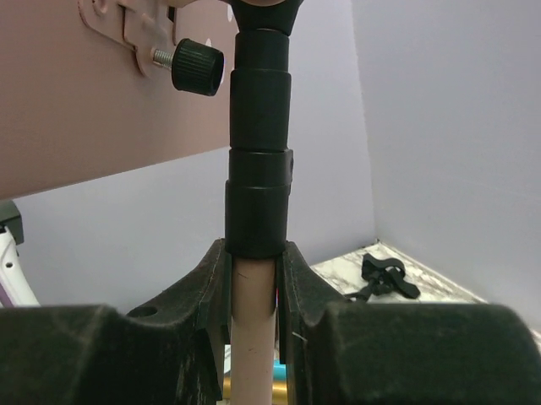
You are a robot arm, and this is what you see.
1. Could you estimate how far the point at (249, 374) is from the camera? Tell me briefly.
The distance from the camera to the point at (249, 374) is 13.7 centimetres.
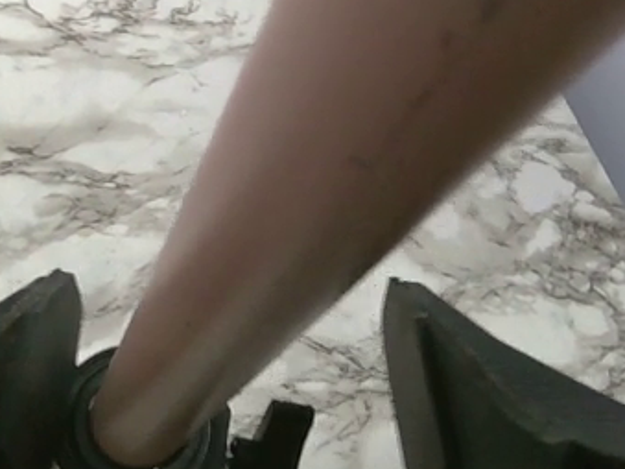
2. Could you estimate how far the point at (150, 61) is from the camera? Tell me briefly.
The distance from the camera to the point at (150, 61) is 46.5 centimetres.
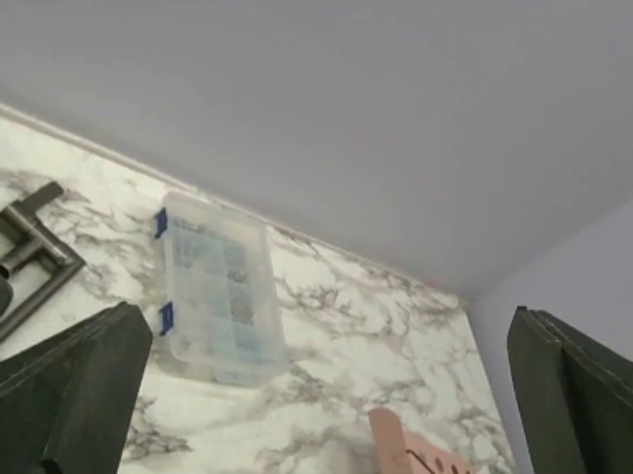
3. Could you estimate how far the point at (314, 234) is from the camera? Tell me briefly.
The distance from the camera to the point at (314, 234) is 93.6 centimetres.
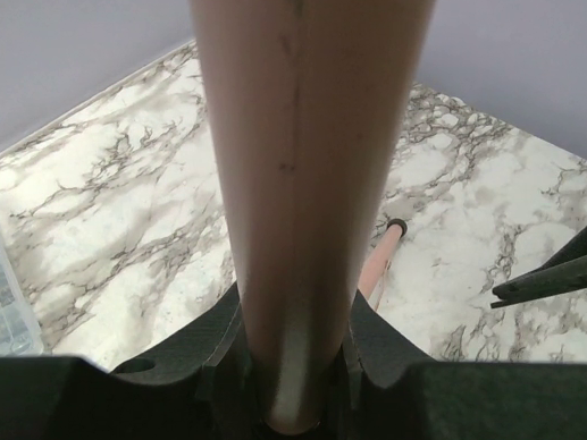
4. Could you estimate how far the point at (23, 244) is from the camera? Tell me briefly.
The distance from the camera to the point at (23, 244) is 43.4 centimetres.
